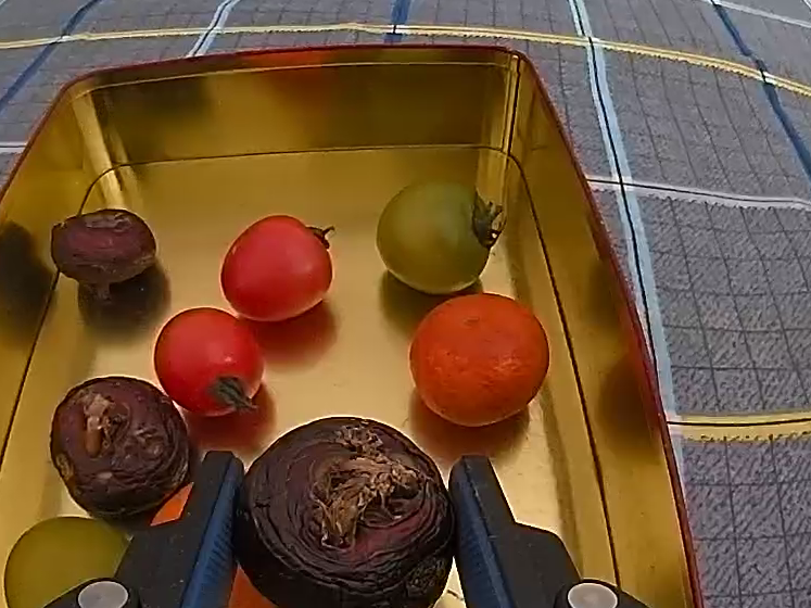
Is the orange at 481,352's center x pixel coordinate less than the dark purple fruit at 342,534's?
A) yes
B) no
B
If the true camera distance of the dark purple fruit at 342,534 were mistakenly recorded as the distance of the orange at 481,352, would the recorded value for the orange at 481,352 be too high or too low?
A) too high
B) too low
B
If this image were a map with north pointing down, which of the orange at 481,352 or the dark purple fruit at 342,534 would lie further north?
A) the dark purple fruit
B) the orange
A
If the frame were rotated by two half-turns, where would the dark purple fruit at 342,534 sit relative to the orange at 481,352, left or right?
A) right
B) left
B
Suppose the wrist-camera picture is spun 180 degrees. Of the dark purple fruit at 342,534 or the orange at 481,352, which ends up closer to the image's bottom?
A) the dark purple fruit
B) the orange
B
